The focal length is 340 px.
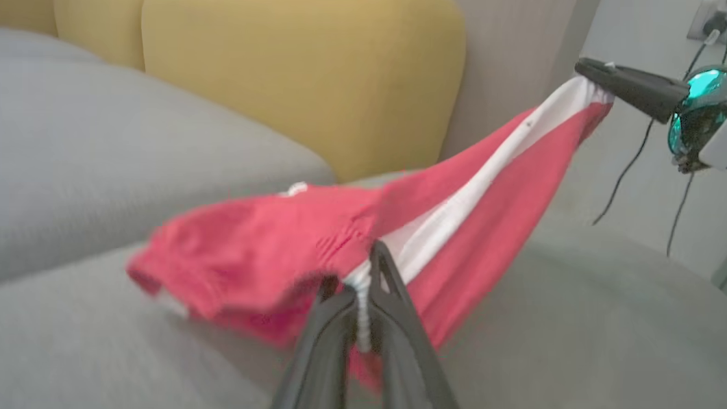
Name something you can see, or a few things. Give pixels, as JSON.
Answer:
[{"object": "garment", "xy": [251, 250]}]

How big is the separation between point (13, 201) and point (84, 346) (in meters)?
0.282

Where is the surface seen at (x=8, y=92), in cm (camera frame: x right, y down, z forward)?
(-67.2, -21.4, 60.5)

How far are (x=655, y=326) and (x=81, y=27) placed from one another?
223.4cm

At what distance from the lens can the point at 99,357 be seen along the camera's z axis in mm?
161

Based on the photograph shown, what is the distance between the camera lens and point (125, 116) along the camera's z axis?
58.1cm

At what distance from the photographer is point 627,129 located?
0.798m

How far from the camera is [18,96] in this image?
58.7cm

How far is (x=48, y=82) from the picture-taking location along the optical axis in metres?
0.714

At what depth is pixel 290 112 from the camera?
77.4 centimetres

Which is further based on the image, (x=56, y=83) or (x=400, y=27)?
(x=56, y=83)

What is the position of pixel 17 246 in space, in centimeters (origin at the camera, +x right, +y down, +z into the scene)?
(-33.4, 4.0, 30.4)

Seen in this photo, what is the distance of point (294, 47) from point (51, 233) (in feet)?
1.888

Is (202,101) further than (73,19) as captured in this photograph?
No

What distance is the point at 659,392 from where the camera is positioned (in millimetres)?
221

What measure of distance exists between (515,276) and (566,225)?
0.229m

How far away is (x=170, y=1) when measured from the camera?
1.055 m

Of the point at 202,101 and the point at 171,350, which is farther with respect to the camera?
the point at 202,101
